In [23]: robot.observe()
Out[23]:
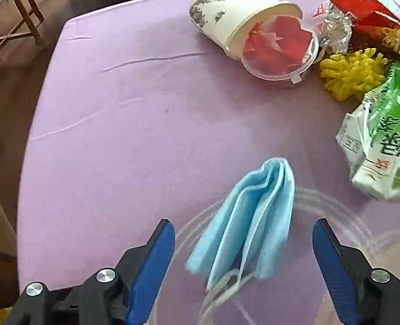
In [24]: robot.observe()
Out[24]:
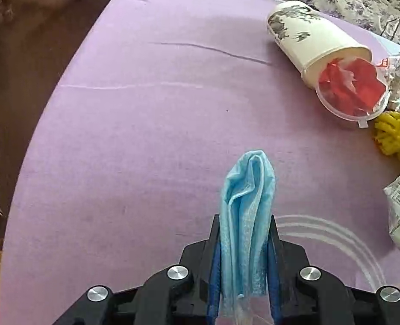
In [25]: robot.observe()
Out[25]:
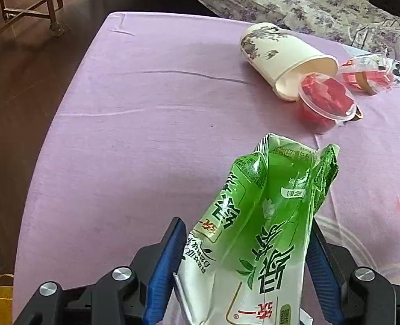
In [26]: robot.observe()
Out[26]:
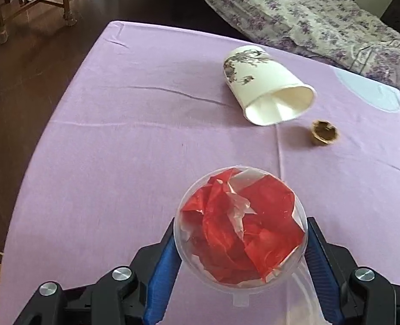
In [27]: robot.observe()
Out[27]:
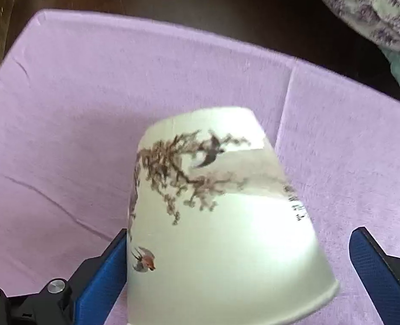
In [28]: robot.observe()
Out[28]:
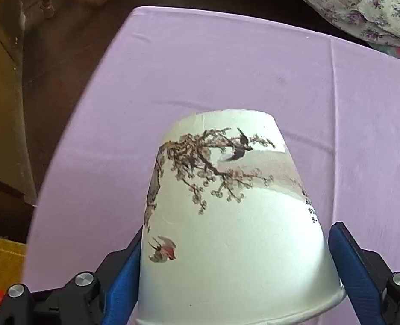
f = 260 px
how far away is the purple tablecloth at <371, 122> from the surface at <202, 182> 18.1 cm.
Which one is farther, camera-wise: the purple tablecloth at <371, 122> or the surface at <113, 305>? The purple tablecloth at <371, 122>.
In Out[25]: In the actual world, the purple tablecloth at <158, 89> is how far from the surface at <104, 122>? 5.6 cm.
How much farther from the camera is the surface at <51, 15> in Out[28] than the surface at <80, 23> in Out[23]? 80.4 cm.
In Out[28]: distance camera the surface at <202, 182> 9.3 cm.
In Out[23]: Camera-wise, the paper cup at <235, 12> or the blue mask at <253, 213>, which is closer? The blue mask.
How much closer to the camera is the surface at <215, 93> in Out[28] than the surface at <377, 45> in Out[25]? 36.8 cm.
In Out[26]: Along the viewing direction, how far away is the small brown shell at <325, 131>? 24.8 cm.
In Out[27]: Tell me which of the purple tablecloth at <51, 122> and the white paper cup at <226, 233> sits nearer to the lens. The white paper cup.
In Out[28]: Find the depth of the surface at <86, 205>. 18.2 cm.
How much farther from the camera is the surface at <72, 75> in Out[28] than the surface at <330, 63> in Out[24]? 72.9 cm.
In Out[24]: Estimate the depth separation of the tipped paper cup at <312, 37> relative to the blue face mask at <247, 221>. 7.6 cm.
